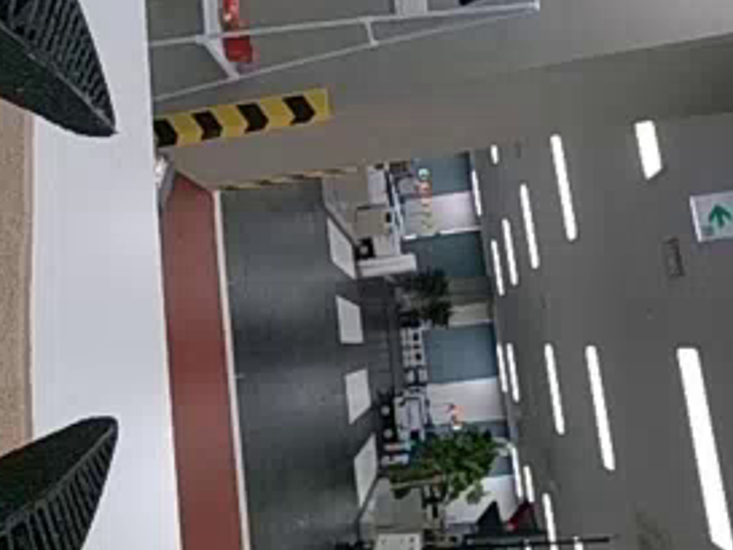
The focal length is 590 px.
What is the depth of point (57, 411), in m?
0.443
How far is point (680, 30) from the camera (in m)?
2.041
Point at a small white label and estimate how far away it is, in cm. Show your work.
Location: (720, 221)
Edges: (717, 195), (723, 238)
Size in pixels = √((723 - 717)² + (238 - 195)²) = 43 px
True size ≈ 21.1 cm
Distance from the camera = focal length · true size / size in pixels = 590 · 21.1 / 43 = 289.5 cm
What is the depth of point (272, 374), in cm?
397.6
